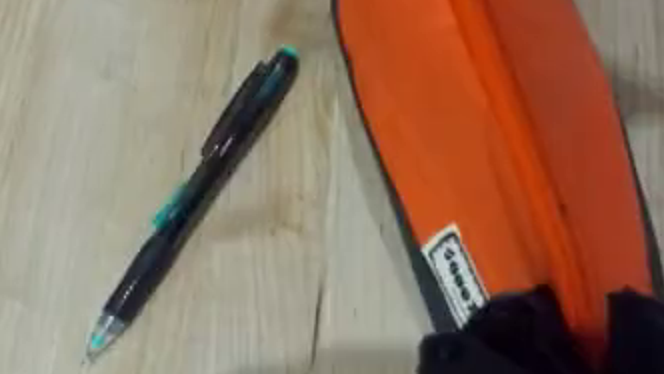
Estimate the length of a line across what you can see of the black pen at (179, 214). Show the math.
Actual size: about 14.8 cm
Edges: (87, 354), (291, 48)
Size in pixels = sqrt((291 - 87)^2 + (354 - 48)^2) = 368 px
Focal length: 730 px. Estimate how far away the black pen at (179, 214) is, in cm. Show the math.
Distance = focal length * actual size / size in pixels = 730 * 14.8 / 368 = 29.4 cm
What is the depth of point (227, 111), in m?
0.30
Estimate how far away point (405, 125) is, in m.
0.23
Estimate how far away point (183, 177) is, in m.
0.30
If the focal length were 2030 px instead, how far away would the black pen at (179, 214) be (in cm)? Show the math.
Distance = focal length * actual size / size in pixels = 2030 * 14.8 / 368 = 81.6 cm
